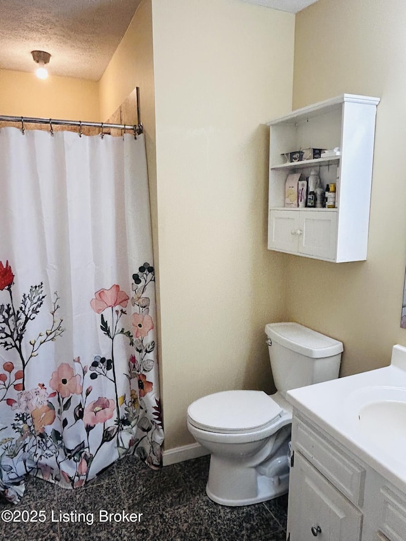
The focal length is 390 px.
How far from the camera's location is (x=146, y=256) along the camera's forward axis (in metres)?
2.09

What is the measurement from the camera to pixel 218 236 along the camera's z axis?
83.4 inches

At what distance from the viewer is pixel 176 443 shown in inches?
86.2

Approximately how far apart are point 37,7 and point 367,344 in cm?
235

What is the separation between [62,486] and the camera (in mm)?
2037

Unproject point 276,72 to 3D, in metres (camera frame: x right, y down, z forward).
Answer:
(0.40, -1.07, 2.12)

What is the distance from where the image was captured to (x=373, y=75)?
5.42ft

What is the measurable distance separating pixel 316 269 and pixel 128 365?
45.3 inches

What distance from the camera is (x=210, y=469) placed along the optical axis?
1935 millimetres

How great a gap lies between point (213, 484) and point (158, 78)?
1.97 m

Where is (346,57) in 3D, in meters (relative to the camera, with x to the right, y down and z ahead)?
(0.65, -0.97, 1.79)

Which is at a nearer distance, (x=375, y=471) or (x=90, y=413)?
(x=375, y=471)

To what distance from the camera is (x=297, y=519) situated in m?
1.44

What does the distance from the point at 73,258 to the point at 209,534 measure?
1.42 metres

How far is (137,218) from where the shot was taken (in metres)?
2.06

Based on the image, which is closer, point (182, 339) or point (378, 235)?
point (378, 235)

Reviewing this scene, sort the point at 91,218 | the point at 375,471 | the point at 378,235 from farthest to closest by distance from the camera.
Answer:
the point at 91,218, the point at 378,235, the point at 375,471

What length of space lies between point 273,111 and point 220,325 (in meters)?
1.21

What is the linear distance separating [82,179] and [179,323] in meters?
0.88

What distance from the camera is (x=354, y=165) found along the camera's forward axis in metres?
1.65

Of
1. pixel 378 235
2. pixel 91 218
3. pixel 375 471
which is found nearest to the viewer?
pixel 375 471

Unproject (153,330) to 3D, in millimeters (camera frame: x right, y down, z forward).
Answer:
(-269, 325, 2127)

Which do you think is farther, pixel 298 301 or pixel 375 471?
pixel 298 301
